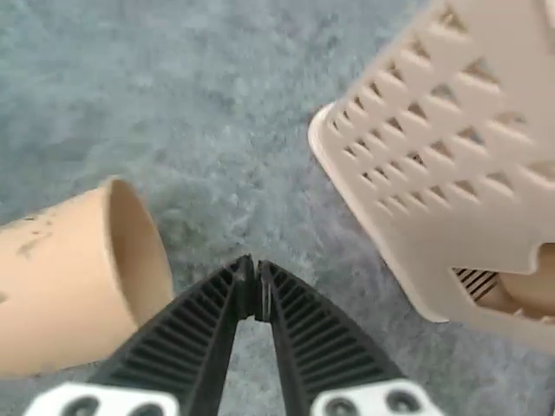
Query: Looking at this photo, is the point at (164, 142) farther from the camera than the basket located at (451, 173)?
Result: Yes
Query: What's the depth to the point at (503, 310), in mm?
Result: I'd estimate 160 mm.
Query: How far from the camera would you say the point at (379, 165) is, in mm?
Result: Roughly 172 mm.
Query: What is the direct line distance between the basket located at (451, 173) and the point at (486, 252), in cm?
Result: Estimated: 3.3 cm.
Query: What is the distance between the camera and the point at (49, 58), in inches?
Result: That's 7.9 in.
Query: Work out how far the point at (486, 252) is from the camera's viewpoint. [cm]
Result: The depth is 14.3 cm.
